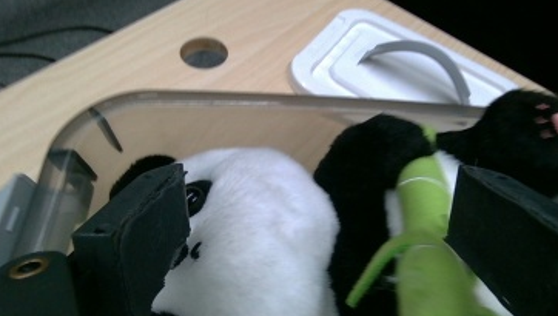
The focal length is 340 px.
Question: Compute the depth of the point at <14, 130> in camera coordinates.
A. 9 centimetres B. 16 centimetres C. 51 centimetres D. 28 centimetres
Answer: D

Question: Range to the point at <37, 62>?
A. 115 centimetres B. 62 centimetres
Answer: A

Question: Say whether the point at <498, 134> sits closer to the lens than the point at <253, 26> does.
A. No B. Yes
Answer: B

Question: The point at <51, 54> and the point at <201, 139>: which of them is farther from the lens?
A. the point at <51, 54> B. the point at <201, 139>
Answer: A

Question: Give me the depth of the point at <518, 136>.
A. 14 centimetres B. 20 centimetres
Answer: A

Question: I want to know how far the point at <518, 136> is from the point at <14, 130>.
A. 36 centimetres B. 57 centimetres
Answer: A

